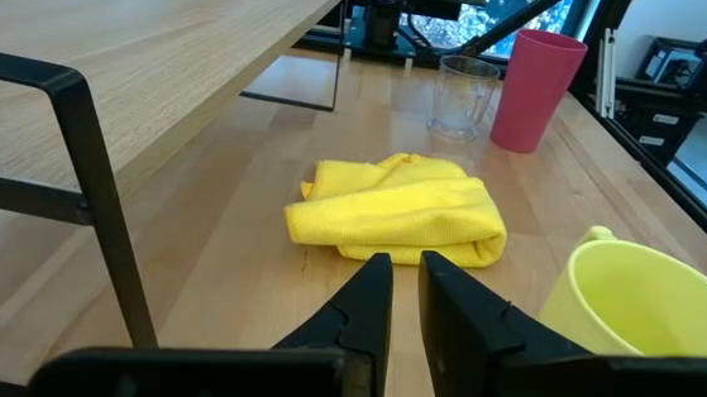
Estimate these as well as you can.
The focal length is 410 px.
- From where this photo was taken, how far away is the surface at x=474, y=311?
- That's 6.9cm.
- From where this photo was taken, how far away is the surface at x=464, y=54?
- That's 73.1cm.
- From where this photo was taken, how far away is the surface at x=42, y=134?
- That's 13.9cm.
